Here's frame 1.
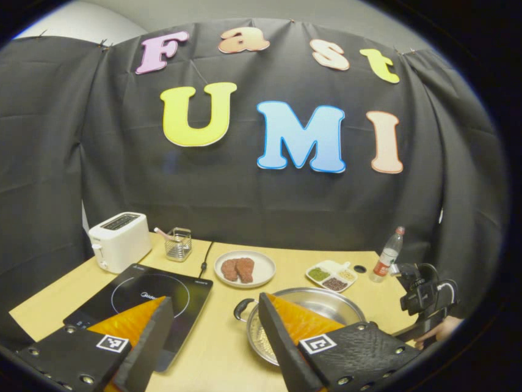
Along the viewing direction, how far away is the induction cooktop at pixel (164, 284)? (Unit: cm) around 44 centimeters
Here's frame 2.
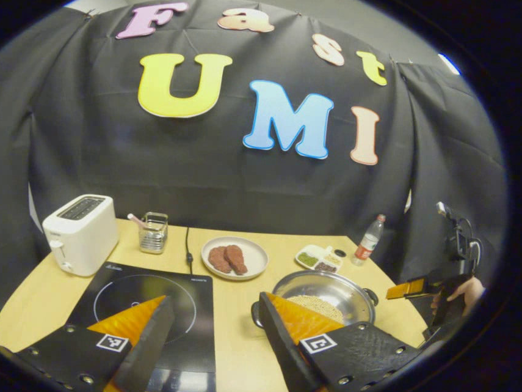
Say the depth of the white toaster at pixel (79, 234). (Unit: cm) around 28 centimeters
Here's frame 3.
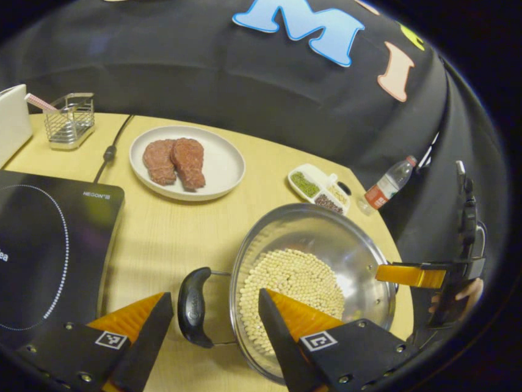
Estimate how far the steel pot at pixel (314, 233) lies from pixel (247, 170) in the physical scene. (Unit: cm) around 21 centimeters
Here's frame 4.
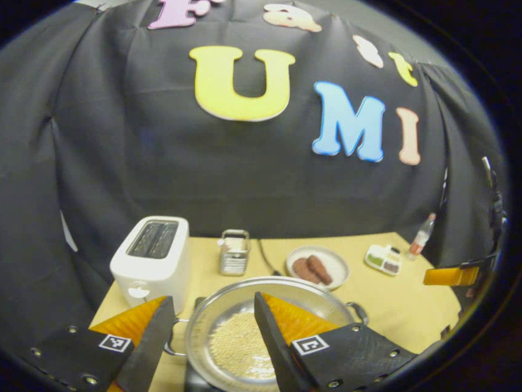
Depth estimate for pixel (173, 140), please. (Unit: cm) around 56 centimeters
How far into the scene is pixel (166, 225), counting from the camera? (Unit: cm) around 43 centimeters
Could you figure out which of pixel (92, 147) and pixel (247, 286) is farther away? pixel (92, 147)
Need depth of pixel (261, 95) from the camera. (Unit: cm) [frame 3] around 49 centimeters
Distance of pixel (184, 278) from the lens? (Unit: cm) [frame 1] around 48 centimeters
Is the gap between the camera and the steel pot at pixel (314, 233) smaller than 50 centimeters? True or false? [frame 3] true
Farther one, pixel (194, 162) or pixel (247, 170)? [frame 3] pixel (247, 170)
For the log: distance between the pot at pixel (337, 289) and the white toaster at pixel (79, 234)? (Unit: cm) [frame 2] around 68 centimeters
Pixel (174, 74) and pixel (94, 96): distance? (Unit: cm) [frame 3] around 24 centimeters
